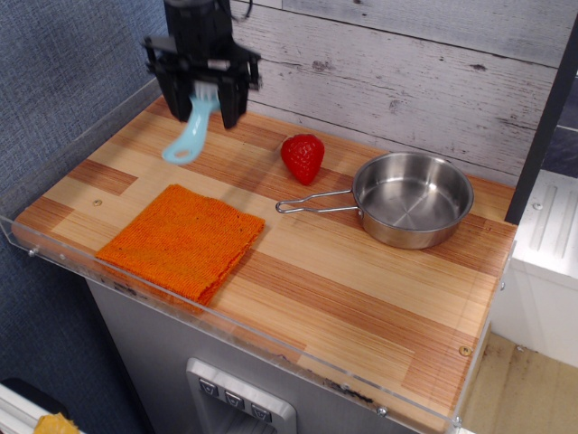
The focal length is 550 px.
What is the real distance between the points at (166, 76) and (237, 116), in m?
0.064
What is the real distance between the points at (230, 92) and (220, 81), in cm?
1.1
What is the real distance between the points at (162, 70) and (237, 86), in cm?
6.4
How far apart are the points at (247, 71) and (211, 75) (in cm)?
2.8
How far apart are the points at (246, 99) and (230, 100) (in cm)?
2.7
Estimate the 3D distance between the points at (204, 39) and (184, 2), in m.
0.032
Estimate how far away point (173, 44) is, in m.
0.437
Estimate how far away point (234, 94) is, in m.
0.431
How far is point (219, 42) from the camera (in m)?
0.433
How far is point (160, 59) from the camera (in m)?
0.444
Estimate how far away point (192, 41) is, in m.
0.413
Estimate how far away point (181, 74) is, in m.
0.448
